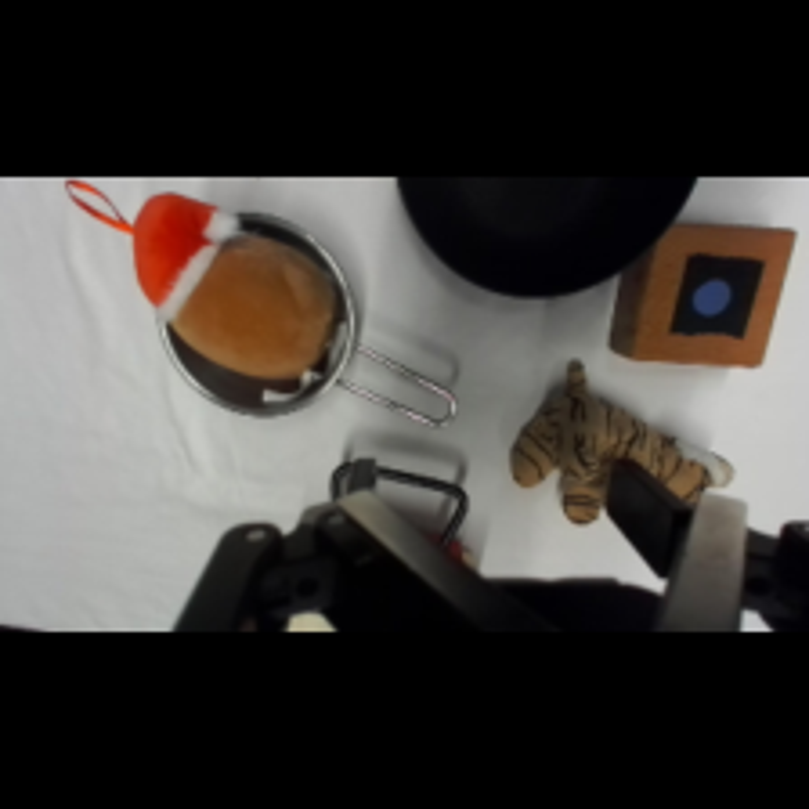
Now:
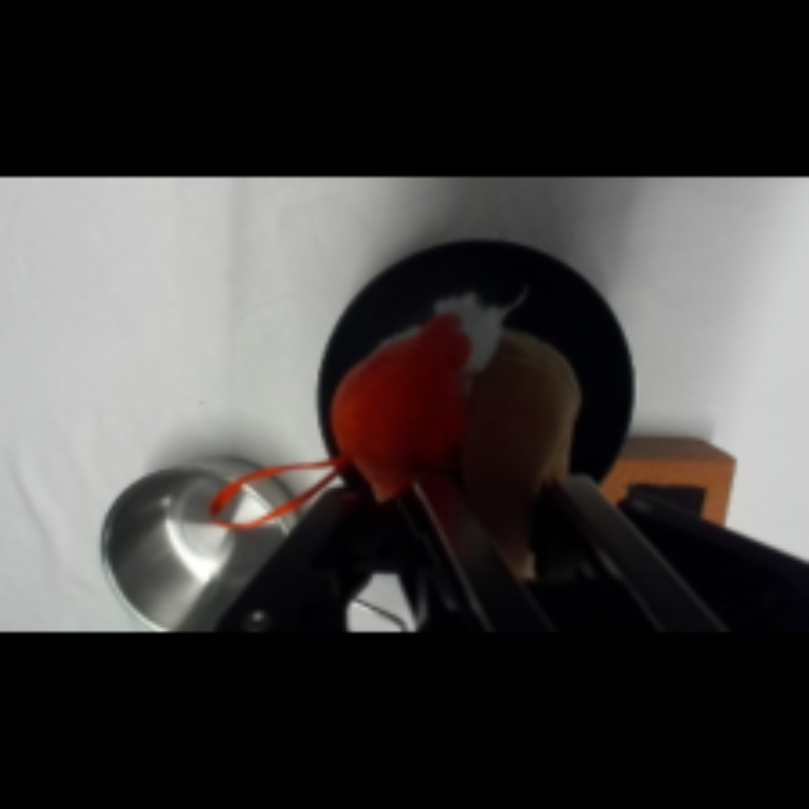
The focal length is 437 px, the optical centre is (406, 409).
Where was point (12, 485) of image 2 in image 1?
[60, 264]
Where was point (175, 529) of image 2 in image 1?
hidden
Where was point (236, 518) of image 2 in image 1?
hidden
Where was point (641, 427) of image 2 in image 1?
[697, 222]
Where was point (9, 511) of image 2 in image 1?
[54, 293]
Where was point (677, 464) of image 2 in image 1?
[738, 234]
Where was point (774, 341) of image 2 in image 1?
out of view
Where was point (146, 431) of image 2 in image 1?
hidden
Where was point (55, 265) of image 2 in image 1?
out of view
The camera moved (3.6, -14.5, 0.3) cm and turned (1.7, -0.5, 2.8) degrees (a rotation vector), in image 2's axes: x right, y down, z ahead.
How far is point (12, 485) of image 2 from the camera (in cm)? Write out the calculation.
Same point in image 1: (60, 264)
Lens distortion: small
With the camera's turn undone = (60, 264) rotated by (-1.7, 0.5, -2.8) degrees = (63, 296)
Disparity in y = 296 − 485 = -189 px
Pixels from centre = 296 − 409 = -113 px
Depth = (focal length × move down − pixels from centre × move ahead) ÷ disparity = (437 × (-14.5) − (-113) × 0.3) ÷ (-189) = (-6336.5 − (-33.9)) ÷ (-189) = -6302.6 ÷ (-189) = 33.3 cm
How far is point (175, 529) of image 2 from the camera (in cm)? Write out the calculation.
Same point in image 1: hidden, so can't triangulate
Estimated depth ≈ 32.9 cm
